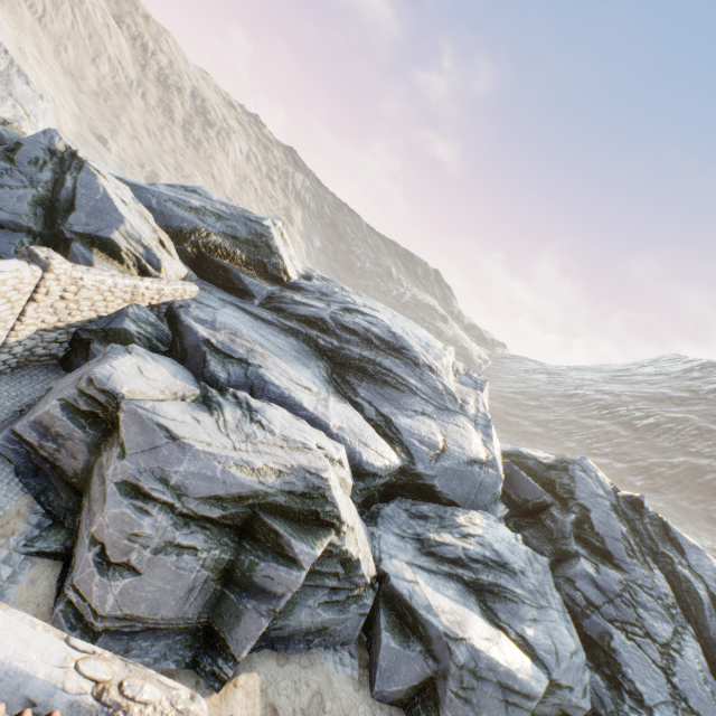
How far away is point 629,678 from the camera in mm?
10883

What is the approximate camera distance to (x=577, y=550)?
14156 mm

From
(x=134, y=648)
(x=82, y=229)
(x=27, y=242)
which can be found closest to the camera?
(x=134, y=648)

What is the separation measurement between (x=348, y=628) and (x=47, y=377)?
395 inches

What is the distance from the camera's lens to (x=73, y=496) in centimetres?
701

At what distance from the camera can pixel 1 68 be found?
56.2 feet

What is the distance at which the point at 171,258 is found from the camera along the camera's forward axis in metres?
13.8

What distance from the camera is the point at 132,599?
555cm

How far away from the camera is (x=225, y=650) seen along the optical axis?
21.0 feet

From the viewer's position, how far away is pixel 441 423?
49.4 feet

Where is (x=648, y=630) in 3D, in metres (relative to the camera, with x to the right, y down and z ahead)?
(9.88, 9.27, 12.18)

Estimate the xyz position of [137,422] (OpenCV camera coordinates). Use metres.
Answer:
(-4.06, 1.18, 6.58)

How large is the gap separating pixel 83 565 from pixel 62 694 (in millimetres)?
3218

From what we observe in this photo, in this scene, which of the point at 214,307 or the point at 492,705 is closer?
the point at 492,705

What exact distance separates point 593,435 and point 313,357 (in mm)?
81531

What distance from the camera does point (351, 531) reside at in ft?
28.8

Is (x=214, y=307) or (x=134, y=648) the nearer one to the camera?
(x=134, y=648)

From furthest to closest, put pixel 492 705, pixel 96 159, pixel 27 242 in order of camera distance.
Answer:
1. pixel 96 159
2. pixel 27 242
3. pixel 492 705

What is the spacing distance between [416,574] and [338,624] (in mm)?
2601

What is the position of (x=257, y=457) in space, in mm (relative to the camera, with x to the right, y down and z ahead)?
(-1973, 1951, 7055)

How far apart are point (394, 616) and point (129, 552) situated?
6.57 m

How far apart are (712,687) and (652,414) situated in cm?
8693

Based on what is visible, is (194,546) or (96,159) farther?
(96,159)
